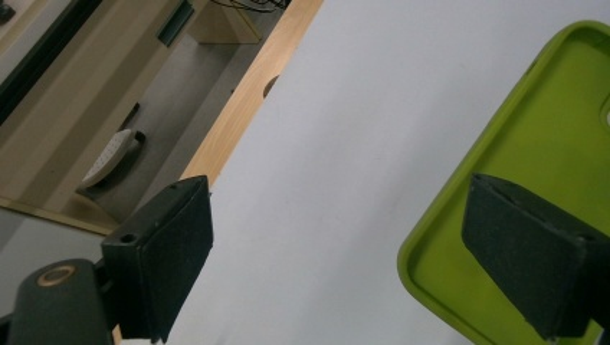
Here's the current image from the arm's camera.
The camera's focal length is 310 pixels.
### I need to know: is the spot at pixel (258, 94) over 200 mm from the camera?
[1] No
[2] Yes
[2]

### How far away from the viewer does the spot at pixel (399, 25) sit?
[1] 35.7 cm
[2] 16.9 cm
[1]

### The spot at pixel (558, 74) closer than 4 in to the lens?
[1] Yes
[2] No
[2]

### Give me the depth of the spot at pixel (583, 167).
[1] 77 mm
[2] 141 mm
[2]

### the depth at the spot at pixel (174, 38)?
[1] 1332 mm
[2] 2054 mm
[1]

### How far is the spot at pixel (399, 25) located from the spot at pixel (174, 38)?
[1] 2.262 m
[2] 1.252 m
[2]

